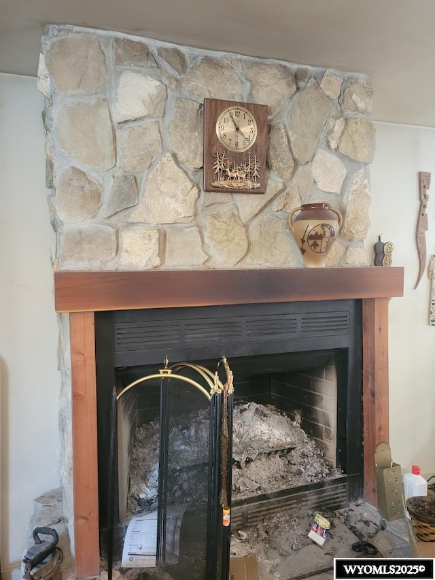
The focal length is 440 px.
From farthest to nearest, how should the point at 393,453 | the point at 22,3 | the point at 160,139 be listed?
the point at 393,453 > the point at 160,139 > the point at 22,3

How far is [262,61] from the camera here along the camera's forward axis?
178cm

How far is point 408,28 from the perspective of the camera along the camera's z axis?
5.05 ft

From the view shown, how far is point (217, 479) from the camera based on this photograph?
1.38m

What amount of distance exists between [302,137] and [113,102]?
78 cm

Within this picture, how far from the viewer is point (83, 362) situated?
152cm

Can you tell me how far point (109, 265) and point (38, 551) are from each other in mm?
1014

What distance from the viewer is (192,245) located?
5.57 ft

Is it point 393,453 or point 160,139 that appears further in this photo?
point 393,453

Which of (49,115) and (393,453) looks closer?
(49,115)

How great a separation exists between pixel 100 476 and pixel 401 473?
131cm

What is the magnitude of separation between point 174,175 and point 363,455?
1.51 m

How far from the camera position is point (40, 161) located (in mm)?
1941

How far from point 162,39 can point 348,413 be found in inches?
68.8

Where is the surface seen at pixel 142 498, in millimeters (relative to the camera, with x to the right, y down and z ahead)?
(-310, 863, 1811)

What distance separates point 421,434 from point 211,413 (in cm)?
195

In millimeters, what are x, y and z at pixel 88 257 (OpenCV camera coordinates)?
(-463, -117, 1567)

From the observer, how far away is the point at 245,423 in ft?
7.20

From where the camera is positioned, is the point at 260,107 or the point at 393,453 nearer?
the point at 260,107

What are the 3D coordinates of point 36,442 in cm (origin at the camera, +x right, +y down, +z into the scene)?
(-82, 69, 199)

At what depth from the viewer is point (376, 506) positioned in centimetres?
199

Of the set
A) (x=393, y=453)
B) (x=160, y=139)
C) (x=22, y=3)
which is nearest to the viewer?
(x=22, y=3)

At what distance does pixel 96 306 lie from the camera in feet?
4.95
